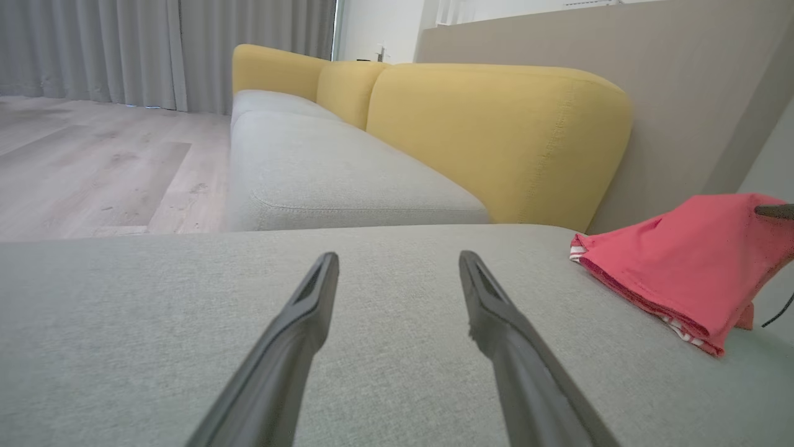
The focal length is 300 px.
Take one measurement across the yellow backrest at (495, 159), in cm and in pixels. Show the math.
Physical span ≈ 40.5 cm
Opposite edges: (490, 215), (504, 66)
Span in the image = √((504 - 490)² + (215 - 66)²) = 150 px
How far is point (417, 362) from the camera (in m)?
0.195
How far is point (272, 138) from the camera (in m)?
0.828
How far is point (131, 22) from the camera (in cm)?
244.2
